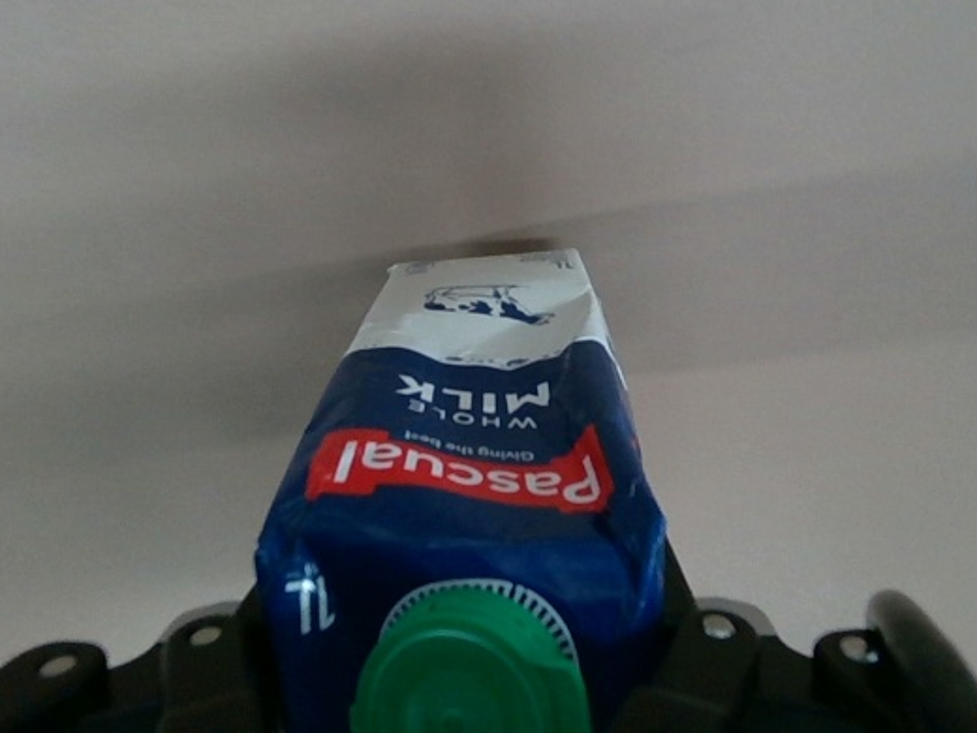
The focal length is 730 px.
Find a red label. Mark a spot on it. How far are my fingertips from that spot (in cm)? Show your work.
Where the fingertips would meet: pixel (478, 549), depth ≈ 16.4 cm
Red label: pixel (354, 461), depth ≈ 12.9 cm
Ahead = object depth − fingertip depth = 12.9 − 16.4 = -3.5 cm
Right of the fingertips ≈ -2.0 cm
Down from the fingertips ≈ -2.8 cm
Distance = √(ahead² + right² + down²) = √((-3.5)² + (-2.0)² + (-2.8)²) = 4.9 cm
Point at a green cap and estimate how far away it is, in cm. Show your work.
Pixel: (466, 662)
Edge pixels: (369, 660), (572, 660)
Size in pixels = 572 − 369 = 203 px
Physical size ≈ 2.8 cm
Distance from the camera = focal length × physical size / size in pixels = 730 × 2.8 / 203 = 10.1 cm
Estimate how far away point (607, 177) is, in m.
0.300
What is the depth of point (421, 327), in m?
0.194
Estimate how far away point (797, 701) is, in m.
0.101
